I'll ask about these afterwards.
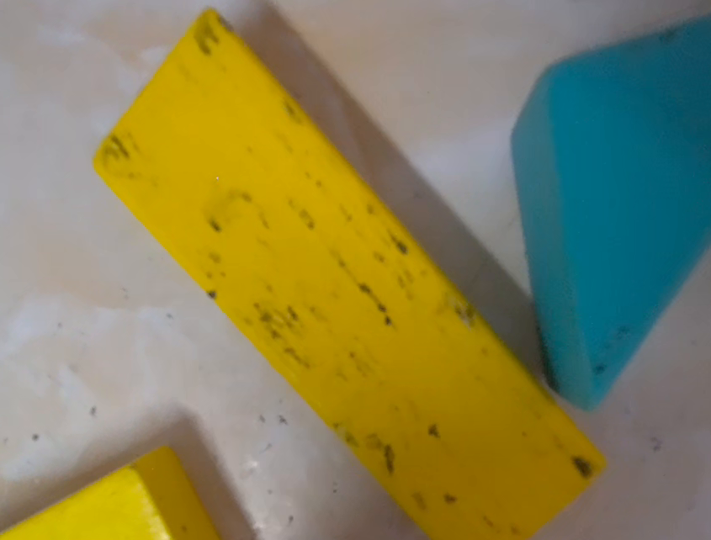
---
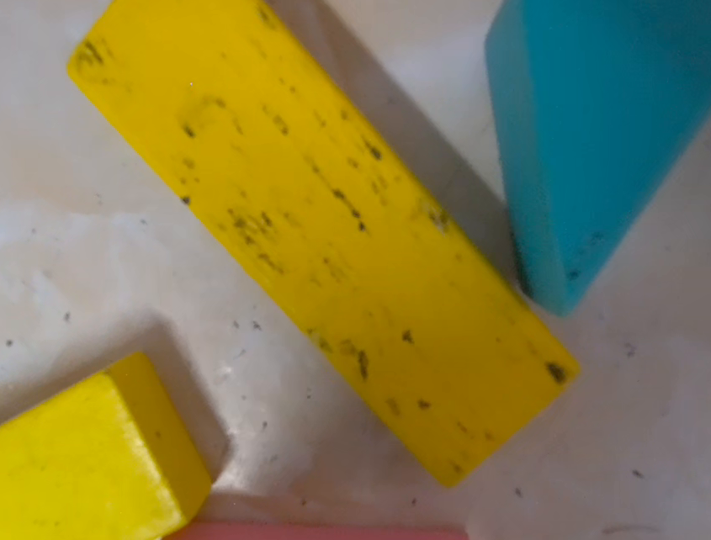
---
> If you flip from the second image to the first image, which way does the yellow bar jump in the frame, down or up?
Down.
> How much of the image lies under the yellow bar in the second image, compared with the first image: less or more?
More.
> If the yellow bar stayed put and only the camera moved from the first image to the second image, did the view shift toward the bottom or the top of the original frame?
The bottom.
